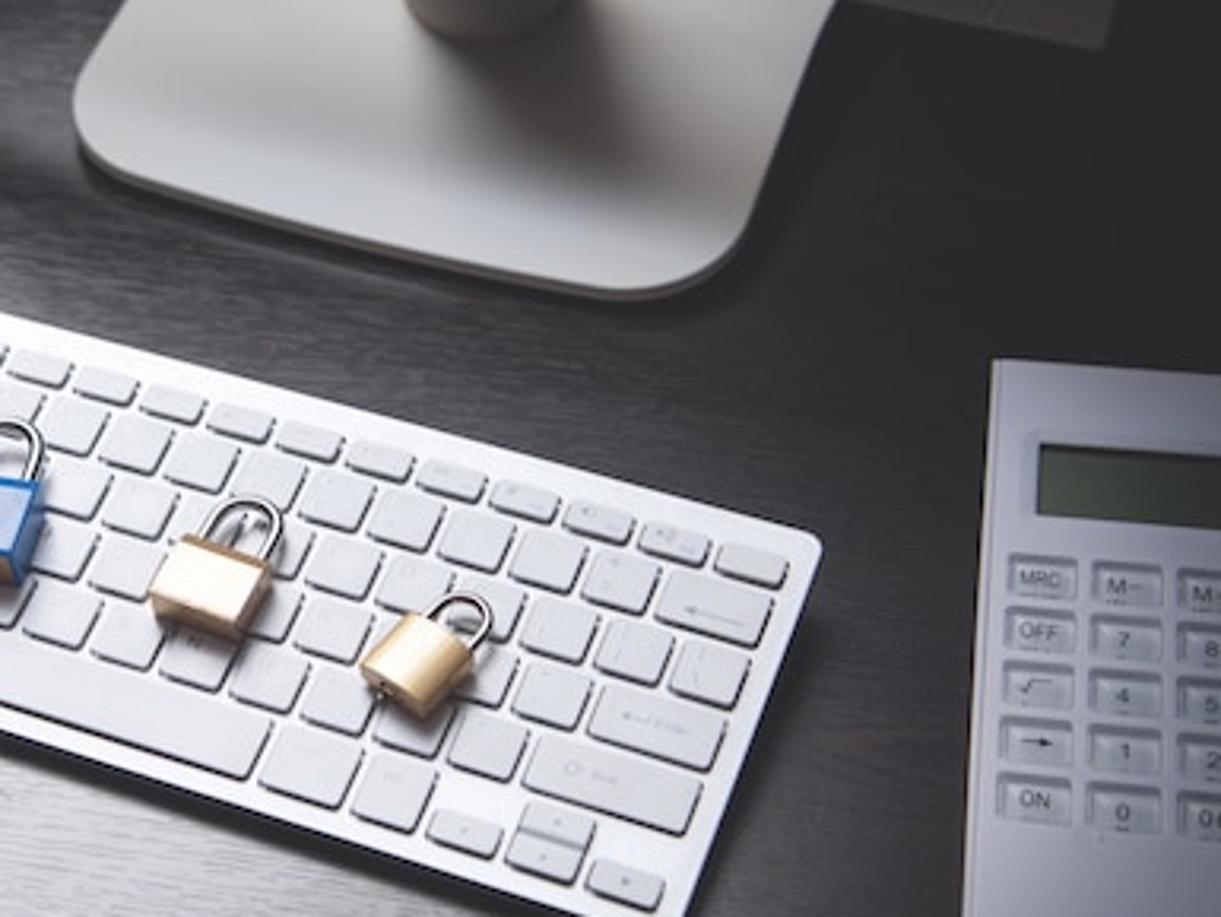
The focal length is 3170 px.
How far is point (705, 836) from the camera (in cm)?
77.6
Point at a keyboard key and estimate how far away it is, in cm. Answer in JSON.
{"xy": [96, 699], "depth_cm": 81.0}
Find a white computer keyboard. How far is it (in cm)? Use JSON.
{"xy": [287, 702], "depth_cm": 80.4}
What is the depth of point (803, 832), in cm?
79.1
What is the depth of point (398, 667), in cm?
79.3
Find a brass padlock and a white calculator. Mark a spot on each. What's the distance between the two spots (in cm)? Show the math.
Brass padlock: at (217, 572), depth ≈ 81.3 cm
White calculator: at (1108, 667), depth ≈ 78.5 cm
Offset in the image plane ≈ 22.2 cm
Depth offset = 81.3 - 78.5 = 2.8 cm
Straight-line distance = √(offset in the image plane² + depth offset²) = √(22.2² + 2.8²) = 22.4 cm
